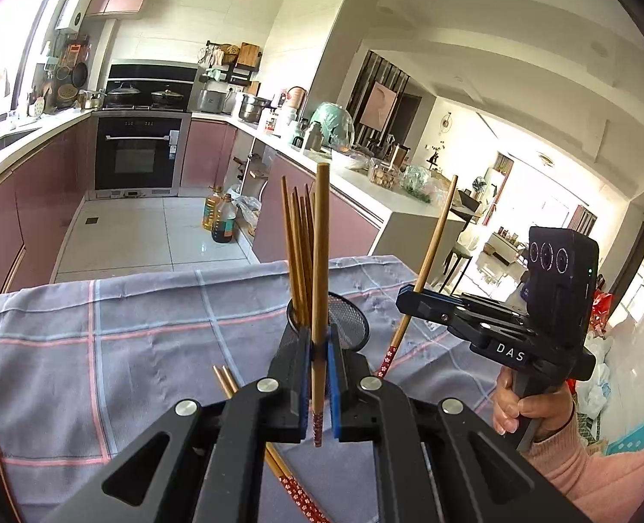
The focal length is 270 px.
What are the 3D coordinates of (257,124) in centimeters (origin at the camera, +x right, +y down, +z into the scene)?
(-50.3, -107.8, 184.9)

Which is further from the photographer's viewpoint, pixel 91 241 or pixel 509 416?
pixel 91 241

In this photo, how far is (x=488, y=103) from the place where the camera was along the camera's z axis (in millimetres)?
3080

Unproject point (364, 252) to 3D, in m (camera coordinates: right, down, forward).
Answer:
(0.141, -0.029, 0.871)

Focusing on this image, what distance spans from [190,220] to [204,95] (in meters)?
1.148

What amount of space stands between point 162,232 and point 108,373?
175.2 centimetres

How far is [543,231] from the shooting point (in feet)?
0.567

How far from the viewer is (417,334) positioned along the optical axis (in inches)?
17.27

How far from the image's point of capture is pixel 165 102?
1.664 metres

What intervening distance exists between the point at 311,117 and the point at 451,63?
239.5cm

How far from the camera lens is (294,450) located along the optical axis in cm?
21.7

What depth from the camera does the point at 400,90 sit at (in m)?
3.403

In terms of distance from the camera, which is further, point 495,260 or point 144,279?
point 495,260

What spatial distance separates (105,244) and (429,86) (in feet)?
16.396

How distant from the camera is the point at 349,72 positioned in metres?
2.850

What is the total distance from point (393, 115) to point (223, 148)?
9.533 feet

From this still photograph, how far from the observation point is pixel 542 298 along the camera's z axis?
0.168m

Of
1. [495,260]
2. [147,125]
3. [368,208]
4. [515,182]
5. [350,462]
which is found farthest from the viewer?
[515,182]

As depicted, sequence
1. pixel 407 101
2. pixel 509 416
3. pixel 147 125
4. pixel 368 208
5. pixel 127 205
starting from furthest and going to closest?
pixel 407 101 > pixel 127 205 > pixel 147 125 > pixel 368 208 > pixel 509 416

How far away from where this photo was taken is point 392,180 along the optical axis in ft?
3.410

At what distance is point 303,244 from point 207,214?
1.866 metres

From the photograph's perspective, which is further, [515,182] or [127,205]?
[515,182]

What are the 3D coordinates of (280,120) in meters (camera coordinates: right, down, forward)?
(-0.286, -0.996, 1.663)
